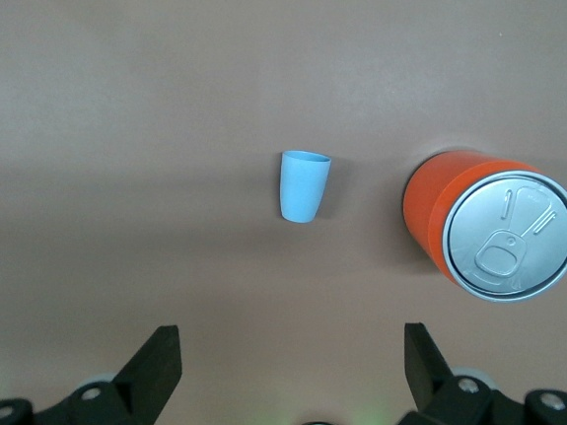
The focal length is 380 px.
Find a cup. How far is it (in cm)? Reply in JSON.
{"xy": [303, 169], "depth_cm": 59.1}
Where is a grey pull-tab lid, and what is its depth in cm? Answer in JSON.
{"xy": [511, 236], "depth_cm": 44.9}
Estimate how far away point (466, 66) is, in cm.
60.8
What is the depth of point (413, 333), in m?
0.137
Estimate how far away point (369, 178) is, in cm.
64.9
